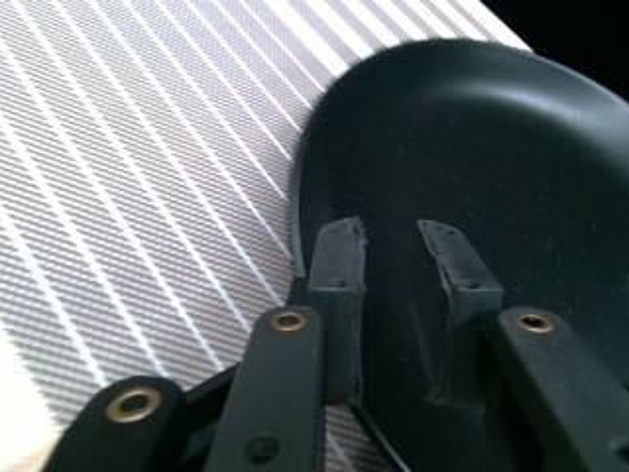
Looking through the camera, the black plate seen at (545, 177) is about 19.5 centimetres away.
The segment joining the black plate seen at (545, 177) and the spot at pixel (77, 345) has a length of 19.8 centimetres.
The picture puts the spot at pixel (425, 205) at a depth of 17.0 centimetres.
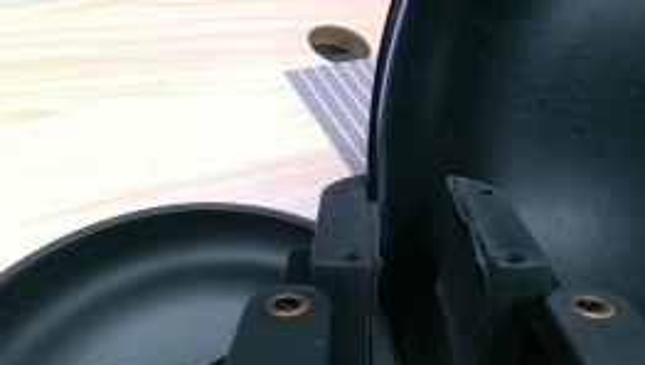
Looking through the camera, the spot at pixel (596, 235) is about 14.2 centimetres away.
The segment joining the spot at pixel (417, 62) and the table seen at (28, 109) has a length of 26.6 centimetres.
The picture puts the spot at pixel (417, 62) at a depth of 11.4 centimetres.
